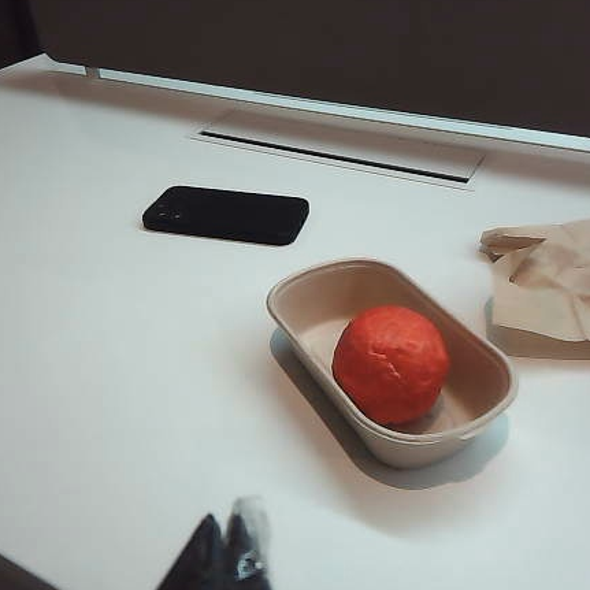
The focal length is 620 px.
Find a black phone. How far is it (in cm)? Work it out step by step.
Pixel: (185, 210)
Edges: (148, 206), (303, 223)
Apparent size = √((303 − 148)² + (223 − 206)²) = 156 px
Actual size ≈ 16.9 cm
Depth = focal length × actual size / apparent size = 620 × 16.9 / 156 = 67.2 cm
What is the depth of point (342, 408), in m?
0.39
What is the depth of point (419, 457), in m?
0.37
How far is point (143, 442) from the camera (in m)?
0.41
